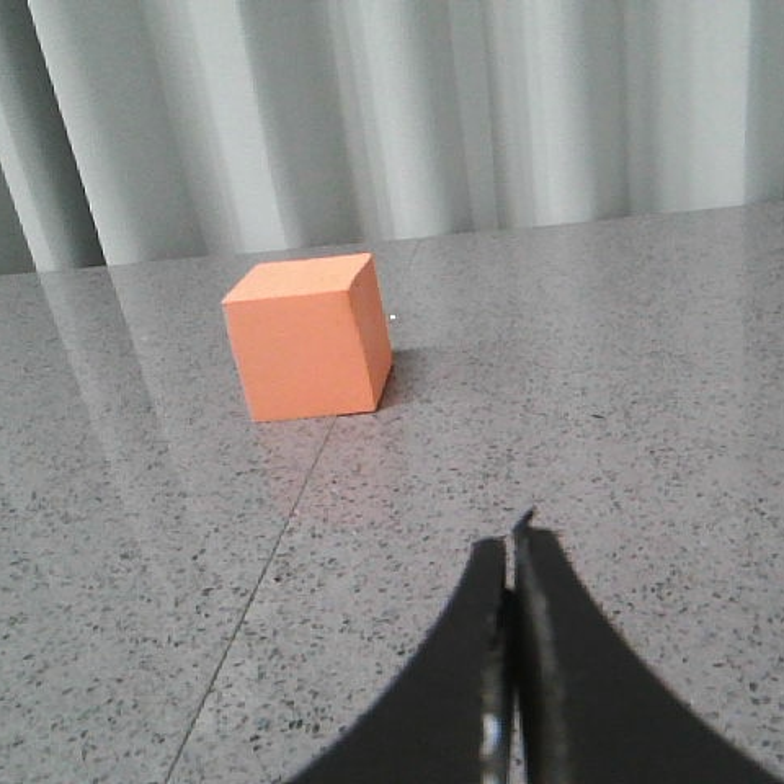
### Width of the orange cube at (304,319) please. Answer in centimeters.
about 7.8 cm

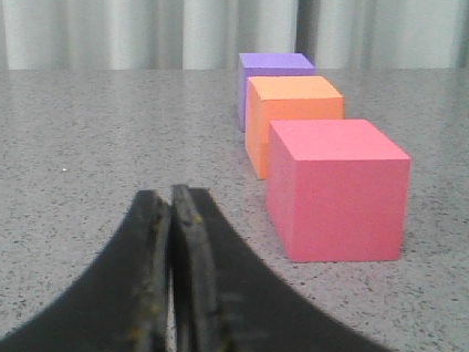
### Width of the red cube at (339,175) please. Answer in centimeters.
about 8.0 cm

